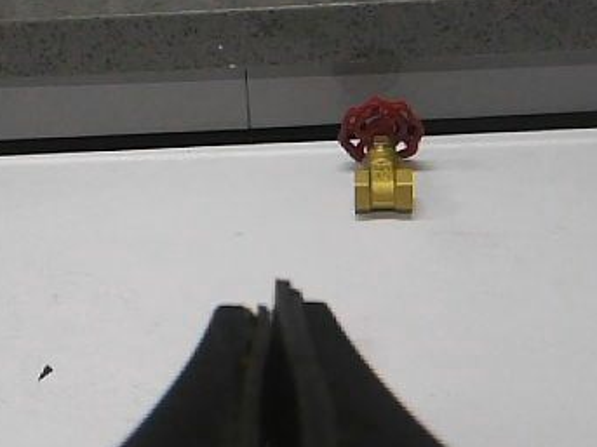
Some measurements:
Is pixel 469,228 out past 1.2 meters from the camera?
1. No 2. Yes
1.

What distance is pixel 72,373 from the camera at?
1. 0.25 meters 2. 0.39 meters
2.

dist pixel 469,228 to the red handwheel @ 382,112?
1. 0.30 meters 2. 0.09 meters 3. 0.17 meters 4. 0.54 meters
2.

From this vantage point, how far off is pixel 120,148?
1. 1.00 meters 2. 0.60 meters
2.

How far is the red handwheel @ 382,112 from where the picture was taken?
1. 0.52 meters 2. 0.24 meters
1.

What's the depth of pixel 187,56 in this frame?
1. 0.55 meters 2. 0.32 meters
1.

